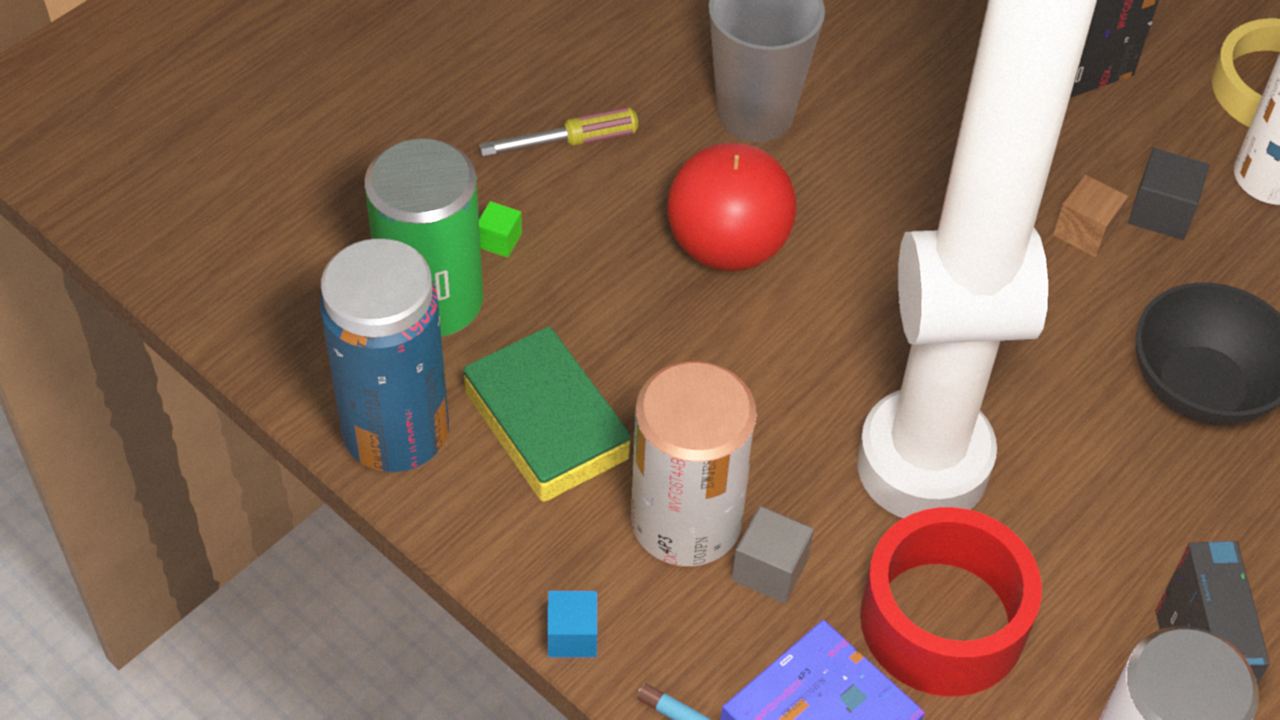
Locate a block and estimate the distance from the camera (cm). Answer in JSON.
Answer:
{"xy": [499, 229], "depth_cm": 127.3}

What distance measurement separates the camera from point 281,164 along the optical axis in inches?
52.37

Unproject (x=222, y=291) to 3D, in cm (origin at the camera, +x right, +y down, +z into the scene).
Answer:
(-26.8, -4.4, 126.6)

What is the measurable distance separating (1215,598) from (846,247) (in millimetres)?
358

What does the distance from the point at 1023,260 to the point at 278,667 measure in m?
1.21

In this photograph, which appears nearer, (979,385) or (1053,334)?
(979,385)

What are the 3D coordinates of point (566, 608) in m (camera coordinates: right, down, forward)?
(-0.041, 0.140, 1.107)

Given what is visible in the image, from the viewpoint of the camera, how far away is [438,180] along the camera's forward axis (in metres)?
1.17

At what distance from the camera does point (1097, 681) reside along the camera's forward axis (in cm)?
111.9

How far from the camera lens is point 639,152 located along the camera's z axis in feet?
4.41

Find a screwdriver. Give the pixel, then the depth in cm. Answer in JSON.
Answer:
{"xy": [571, 132], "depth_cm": 133.3}

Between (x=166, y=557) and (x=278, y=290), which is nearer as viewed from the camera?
(x=278, y=290)

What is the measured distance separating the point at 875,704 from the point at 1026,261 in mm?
255

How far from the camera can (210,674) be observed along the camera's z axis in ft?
6.60

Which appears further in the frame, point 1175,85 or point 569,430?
point 1175,85

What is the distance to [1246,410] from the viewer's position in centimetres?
122.1

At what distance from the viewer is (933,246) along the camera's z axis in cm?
102.9

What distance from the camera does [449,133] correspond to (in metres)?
1.35

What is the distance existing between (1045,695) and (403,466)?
39.7cm
